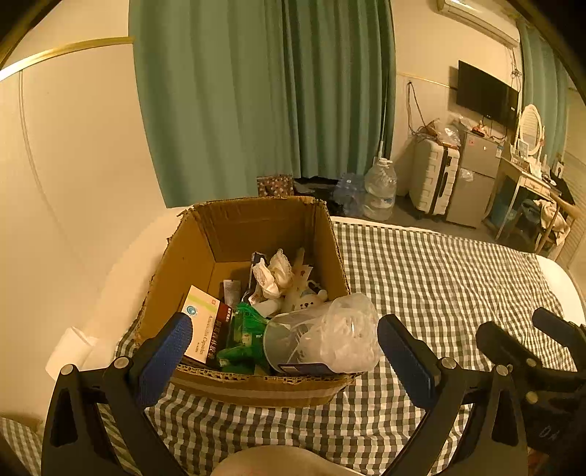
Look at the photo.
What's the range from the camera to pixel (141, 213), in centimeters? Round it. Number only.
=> 48
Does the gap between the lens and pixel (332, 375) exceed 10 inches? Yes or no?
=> no
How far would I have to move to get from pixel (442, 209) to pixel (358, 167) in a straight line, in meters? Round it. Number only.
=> 0.80
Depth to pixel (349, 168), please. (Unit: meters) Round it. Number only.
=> 1.85
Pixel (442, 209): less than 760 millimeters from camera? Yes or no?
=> no
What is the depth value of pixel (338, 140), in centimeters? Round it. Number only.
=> 171
